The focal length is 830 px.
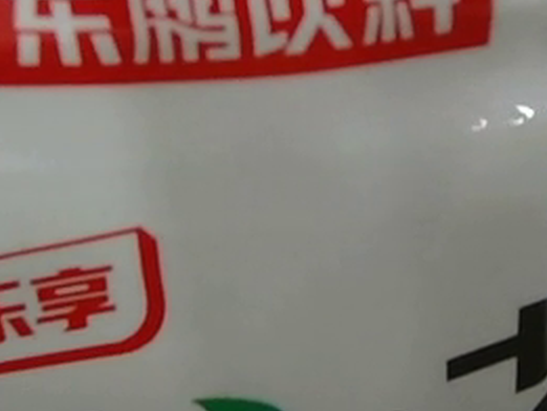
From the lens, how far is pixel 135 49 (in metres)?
0.042

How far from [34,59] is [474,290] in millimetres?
28

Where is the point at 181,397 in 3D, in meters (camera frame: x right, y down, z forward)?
(-0.006, 0.012, 0.052)

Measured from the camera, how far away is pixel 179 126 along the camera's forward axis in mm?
44

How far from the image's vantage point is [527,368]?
0.053m

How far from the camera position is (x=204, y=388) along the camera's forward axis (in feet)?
0.168

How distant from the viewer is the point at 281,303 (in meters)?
0.048

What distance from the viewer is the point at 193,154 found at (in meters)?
0.045

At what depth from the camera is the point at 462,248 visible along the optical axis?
0.157ft

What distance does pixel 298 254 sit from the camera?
0.047m

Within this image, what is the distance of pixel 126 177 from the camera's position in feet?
0.149

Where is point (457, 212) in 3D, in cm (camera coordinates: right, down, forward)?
(1.1, 0.0, 4.7)

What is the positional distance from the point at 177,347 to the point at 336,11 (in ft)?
0.072

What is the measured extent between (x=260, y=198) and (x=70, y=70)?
1.2cm

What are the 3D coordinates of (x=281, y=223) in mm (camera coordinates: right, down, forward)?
(1, 1, 46)

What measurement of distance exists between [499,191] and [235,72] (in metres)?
0.017

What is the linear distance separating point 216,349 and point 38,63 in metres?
0.019
